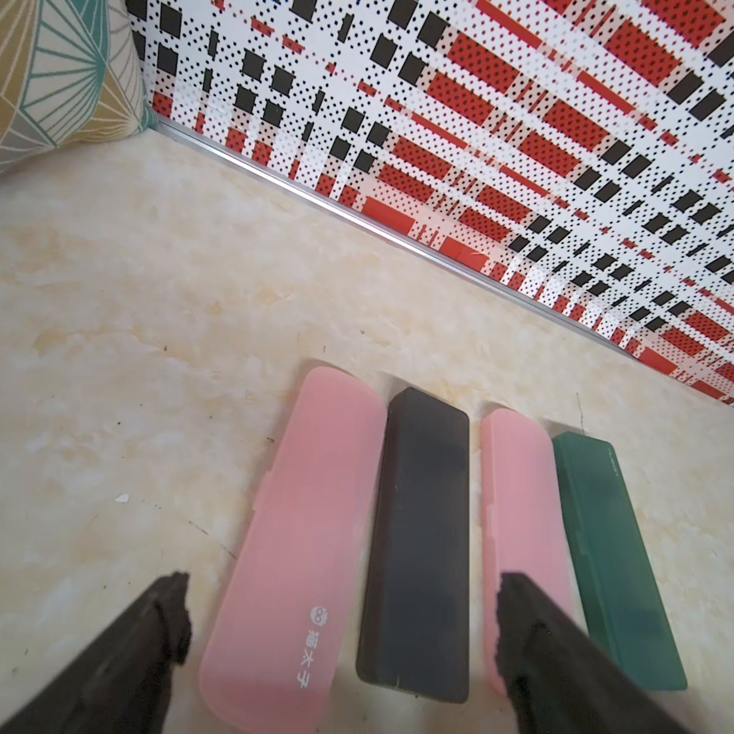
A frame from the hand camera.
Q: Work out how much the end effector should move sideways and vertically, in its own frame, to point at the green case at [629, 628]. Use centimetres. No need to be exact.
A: Right 23 centimetres, then down 24 centimetres.
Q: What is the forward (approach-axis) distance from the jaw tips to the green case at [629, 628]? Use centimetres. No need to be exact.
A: 14 centimetres.
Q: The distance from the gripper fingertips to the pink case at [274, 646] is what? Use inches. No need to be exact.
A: 7 inches.
